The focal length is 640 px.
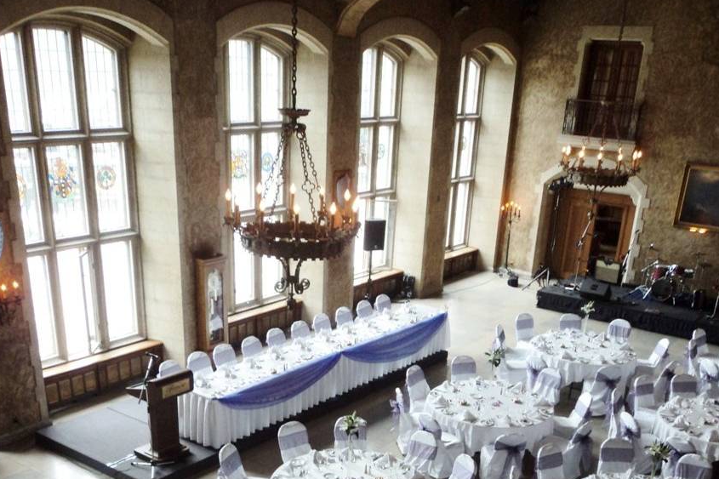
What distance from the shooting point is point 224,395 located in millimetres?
7606

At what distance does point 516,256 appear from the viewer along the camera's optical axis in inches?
639

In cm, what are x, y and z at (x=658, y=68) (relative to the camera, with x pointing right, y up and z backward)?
(625, 358, -1345)

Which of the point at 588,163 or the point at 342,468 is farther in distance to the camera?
the point at 588,163

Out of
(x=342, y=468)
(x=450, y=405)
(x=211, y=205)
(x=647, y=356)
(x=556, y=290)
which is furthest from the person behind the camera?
(x=556, y=290)

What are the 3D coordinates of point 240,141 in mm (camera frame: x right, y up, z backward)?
(-1976, 1623, -10638)

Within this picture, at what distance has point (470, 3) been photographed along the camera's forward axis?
1281 centimetres

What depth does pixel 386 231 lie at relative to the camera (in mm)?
14275

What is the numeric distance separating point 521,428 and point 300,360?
3.03 metres

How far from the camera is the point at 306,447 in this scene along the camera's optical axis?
6717 mm

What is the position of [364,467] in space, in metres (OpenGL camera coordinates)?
(0.05, -2.20, -6.20)

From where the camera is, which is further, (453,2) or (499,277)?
(499,277)

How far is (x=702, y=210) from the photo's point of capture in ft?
44.0

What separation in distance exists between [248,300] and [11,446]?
4374mm

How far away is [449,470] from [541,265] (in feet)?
30.9

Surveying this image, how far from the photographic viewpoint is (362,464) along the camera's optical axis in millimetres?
6258

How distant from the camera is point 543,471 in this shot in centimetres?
663

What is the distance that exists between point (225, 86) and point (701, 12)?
957 cm

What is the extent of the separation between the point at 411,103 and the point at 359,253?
332 cm

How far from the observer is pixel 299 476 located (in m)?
6.07

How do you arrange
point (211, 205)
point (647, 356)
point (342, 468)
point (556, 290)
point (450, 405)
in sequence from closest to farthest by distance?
point (342, 468), point (450, 405), point (211, 205), point (647, 356), point (556, 290)

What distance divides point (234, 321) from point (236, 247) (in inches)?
48.3

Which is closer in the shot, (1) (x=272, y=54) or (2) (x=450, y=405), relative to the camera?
(2) (x=450, y=405)
